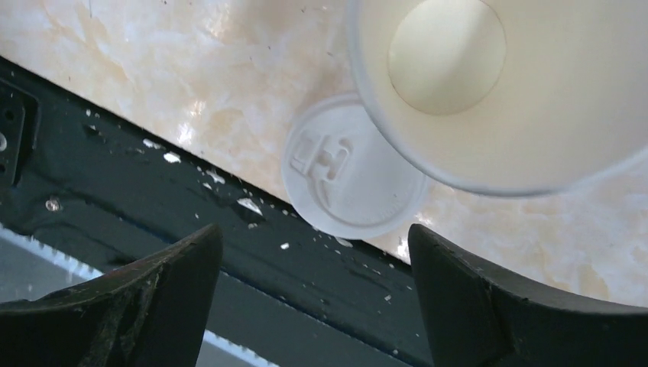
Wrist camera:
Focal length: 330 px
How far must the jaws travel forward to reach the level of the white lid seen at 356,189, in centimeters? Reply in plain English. The approach depth from the fingertips to the white lid seen at 356,189 is about 5.2 cm.
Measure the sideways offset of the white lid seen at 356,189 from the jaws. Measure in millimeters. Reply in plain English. The sideways correction needed to align the end effector with the white lid seen at 356,189 is 24 mm to the right.
